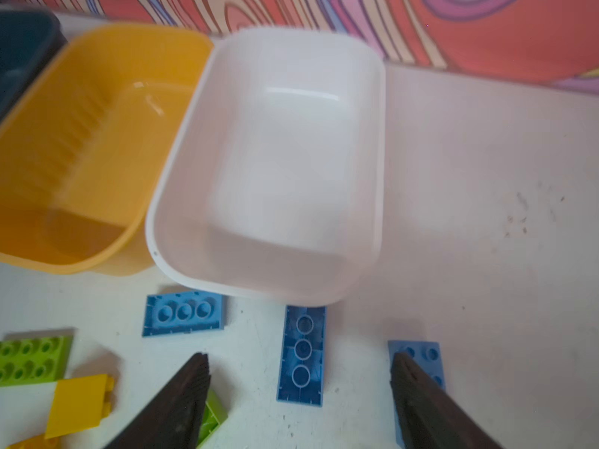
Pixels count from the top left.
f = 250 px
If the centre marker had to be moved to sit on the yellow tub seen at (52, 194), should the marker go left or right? left
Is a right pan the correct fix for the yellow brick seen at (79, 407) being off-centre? no
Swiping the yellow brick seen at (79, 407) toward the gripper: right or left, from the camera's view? right
